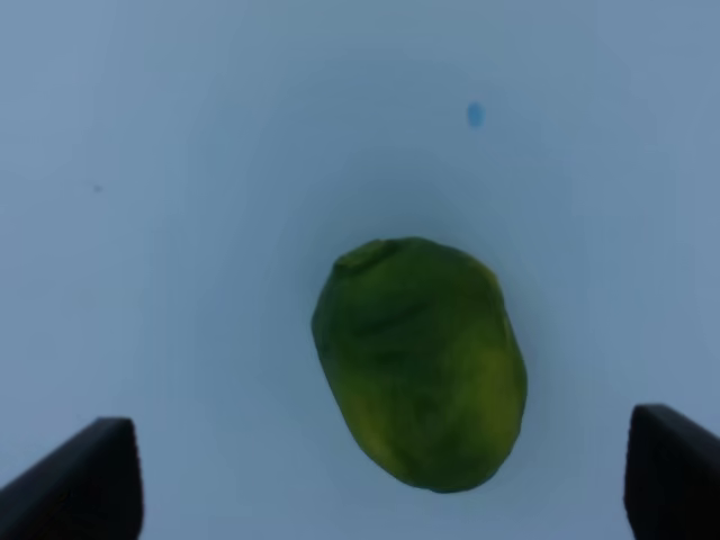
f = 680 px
In camera coordinates, the lime @ (419, 365) has a depth of 199 millimeters.
